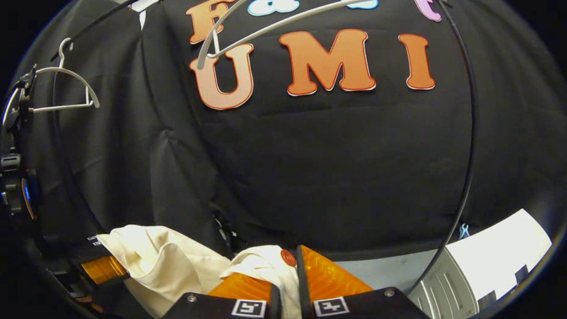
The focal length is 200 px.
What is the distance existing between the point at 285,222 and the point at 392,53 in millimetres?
1054

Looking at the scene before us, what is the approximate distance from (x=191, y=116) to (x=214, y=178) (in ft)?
1.207

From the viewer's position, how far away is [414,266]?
798mm

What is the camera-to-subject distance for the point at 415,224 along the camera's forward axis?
0.819m

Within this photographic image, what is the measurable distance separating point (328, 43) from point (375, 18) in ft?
1.010

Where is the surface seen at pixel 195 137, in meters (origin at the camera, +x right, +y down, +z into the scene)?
(-0.425, -0.119, 0.881)

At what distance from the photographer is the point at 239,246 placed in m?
1.056

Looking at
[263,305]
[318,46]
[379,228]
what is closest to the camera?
[263,305]

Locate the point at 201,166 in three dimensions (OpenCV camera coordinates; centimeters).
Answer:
(-39.5, 4.0, 89.5)

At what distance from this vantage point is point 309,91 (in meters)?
0.736

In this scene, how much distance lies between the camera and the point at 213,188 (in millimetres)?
913

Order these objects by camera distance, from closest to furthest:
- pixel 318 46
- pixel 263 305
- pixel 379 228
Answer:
1. pixel 263 305
2. pixel 318 46
3. pixel 379 228

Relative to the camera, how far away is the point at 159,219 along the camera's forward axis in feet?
2.543

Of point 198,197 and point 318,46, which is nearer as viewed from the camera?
point 318,46

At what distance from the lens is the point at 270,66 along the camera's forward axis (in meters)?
0.734

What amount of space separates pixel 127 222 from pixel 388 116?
1489mm

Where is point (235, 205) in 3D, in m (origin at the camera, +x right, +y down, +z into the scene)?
(-0.246, 0.267, 0.965)

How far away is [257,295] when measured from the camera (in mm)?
65

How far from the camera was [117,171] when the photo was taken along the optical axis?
738mm

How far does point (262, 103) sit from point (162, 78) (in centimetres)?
53.3

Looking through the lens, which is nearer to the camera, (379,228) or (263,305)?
(263,305)

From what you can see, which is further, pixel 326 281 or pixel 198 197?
pixel 198 197

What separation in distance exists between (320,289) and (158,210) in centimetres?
95.9
